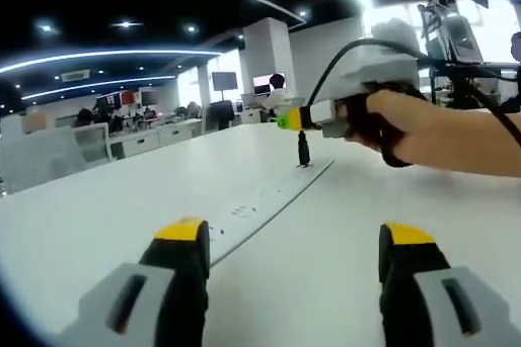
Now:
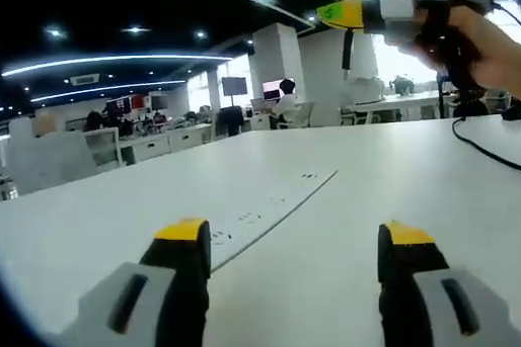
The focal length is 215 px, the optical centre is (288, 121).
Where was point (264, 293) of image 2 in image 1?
[262, 291]
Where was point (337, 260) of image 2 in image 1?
[336, 254]
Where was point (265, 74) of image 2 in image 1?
[255, 69]
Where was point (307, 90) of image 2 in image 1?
[298, 85]
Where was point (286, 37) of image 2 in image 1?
[277, 32]
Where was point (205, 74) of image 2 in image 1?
[195, 69]
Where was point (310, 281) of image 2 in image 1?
[310, 277]
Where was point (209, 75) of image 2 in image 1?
[199, 70]
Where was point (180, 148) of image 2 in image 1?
[170, 143]
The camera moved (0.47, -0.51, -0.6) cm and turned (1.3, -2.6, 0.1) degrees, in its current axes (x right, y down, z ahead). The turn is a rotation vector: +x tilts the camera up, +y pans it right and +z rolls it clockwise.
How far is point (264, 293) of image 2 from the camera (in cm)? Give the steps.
Same point in image 1: (262, 291)
Lens distortion: too large to triangulate
Depth by eye: about 10.4 cm
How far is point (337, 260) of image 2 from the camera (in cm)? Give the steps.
Same point in image 1: (336, 254)
Lens distortion: too large to triangulate
Depth by eye: about 12.9 cm
